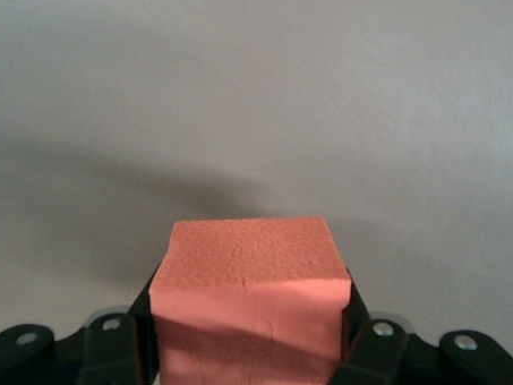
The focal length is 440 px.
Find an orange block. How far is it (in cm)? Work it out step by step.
Location: (249, 293)
Endpoints: (152, 310), (341, 310)
Size in the image = 341 − 152 = 189 px
Physical size ≈ 5.4 cm
Distance = focal length × physical size ÷ size in the image = 440 × 5.4 ÷ 189 = 12.6 cm
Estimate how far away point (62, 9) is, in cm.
20.6
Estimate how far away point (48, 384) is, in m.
0.103
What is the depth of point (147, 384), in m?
0.124
